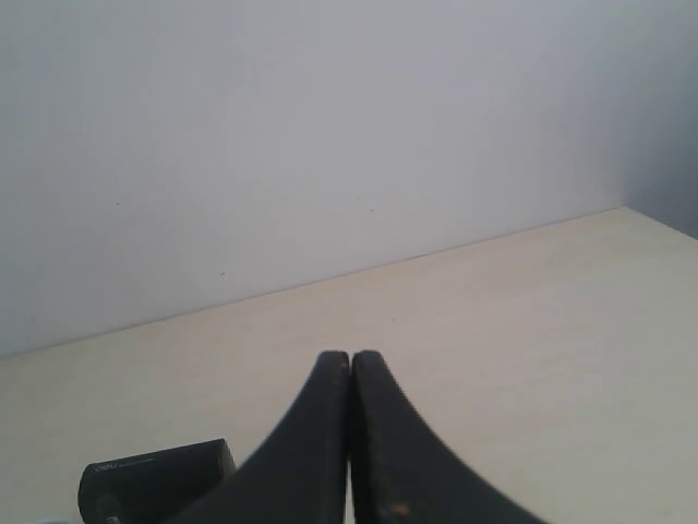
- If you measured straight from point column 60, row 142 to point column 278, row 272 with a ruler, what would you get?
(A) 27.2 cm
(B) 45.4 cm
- (A)
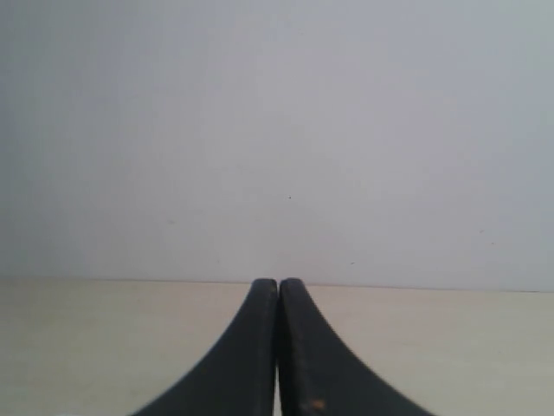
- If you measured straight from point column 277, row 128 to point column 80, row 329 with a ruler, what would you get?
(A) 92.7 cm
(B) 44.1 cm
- (B)
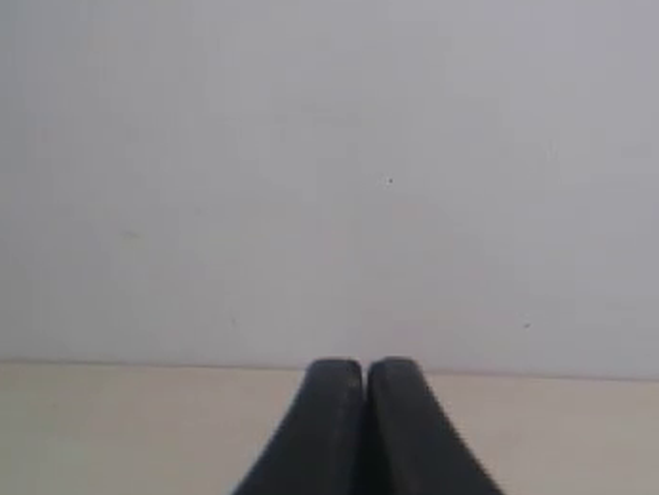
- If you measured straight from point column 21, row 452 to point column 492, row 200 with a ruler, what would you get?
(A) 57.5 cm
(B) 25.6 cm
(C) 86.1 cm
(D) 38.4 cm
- (D)
